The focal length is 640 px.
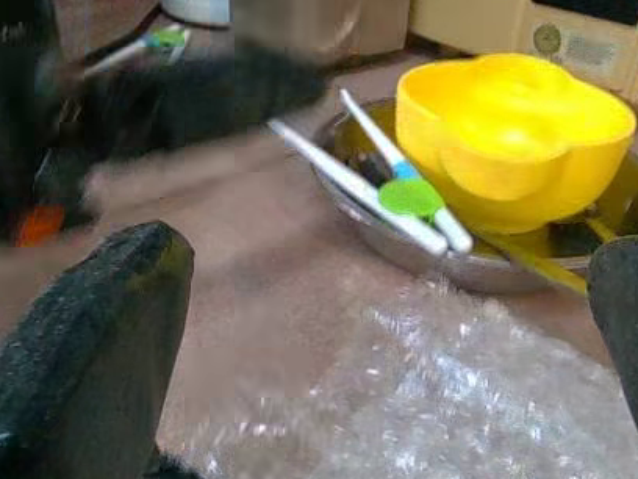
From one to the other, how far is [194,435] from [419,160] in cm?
14.2

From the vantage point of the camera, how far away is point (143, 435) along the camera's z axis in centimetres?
8.1

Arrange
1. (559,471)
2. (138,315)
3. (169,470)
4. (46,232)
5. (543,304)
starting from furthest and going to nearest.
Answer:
1. (543,304)
2. (46,232)
3. (169,470)
4. (559,471)
5. (138,315)

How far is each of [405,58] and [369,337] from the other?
1.125 feet

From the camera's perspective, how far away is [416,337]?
17.8 centimetres

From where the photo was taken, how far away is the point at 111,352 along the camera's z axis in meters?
0.070

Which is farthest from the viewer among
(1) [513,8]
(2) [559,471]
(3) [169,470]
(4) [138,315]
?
(1) [513,8]

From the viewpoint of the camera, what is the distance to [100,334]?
6.9cm

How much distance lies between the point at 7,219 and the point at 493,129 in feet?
0.774

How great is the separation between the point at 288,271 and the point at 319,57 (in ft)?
0.714

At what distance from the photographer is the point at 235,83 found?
20.5 cm

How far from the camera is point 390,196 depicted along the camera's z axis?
242 millimetres

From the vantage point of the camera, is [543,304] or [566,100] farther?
[566,100]

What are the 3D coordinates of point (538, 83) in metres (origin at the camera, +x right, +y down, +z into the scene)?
(0.114, -0.081, 0.321)

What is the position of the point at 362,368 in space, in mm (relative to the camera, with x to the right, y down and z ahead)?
(12, 36, 176)

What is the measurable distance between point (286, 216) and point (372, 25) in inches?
8.22

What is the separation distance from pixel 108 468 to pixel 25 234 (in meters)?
0.131

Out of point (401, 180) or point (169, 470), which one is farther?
point (401, 180)

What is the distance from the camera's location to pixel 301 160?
1.117 ft

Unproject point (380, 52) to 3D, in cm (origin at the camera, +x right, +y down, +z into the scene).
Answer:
(4.6, -13.8, 45.9)

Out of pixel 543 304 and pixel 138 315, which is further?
pixel 543 304

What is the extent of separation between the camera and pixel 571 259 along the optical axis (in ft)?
0.737

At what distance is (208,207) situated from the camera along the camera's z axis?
29.8cm
